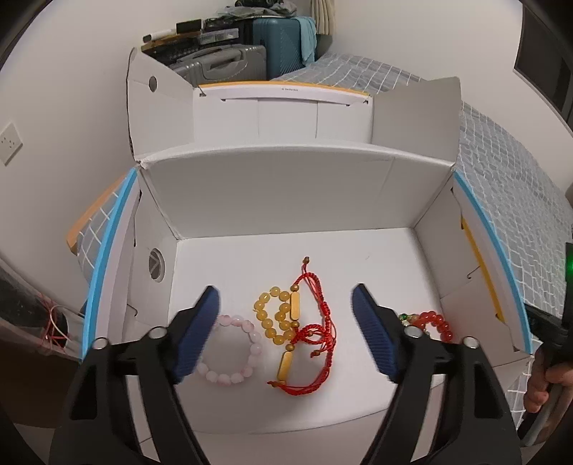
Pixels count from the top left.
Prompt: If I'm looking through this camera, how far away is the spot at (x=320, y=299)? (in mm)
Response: 217 mm

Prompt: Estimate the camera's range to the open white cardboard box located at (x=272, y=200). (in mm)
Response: 219 mm

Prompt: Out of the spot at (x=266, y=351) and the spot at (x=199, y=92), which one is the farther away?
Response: the spot at (x=199, y=92)

